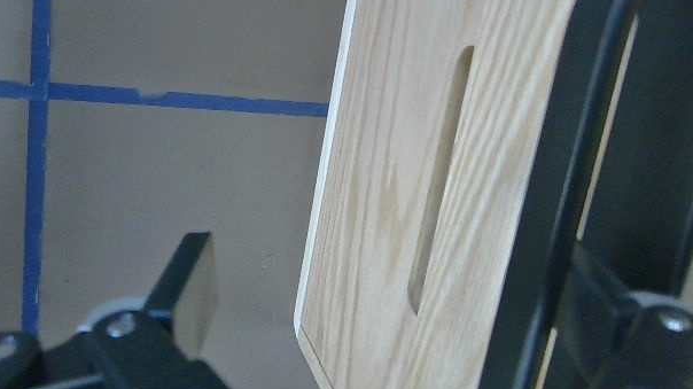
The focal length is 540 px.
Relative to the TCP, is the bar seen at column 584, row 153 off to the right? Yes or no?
Yes
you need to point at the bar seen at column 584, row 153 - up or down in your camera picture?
Up
